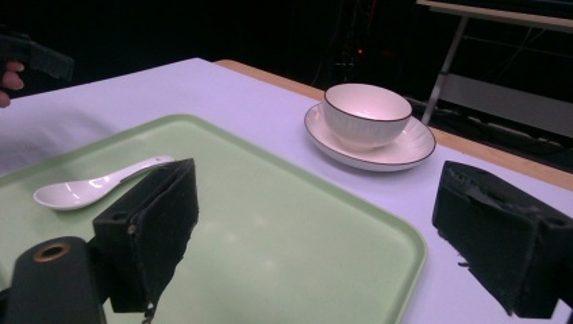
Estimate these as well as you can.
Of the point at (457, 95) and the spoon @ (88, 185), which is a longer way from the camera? The point at (457, 95).
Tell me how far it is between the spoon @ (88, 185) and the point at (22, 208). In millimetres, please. 59 mm.
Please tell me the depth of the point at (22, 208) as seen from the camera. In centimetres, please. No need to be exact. 28 cm.
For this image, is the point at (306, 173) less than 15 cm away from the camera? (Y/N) N.
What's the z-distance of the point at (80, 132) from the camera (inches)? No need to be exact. 16 in.
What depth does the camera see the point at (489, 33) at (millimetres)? 1550 mm.
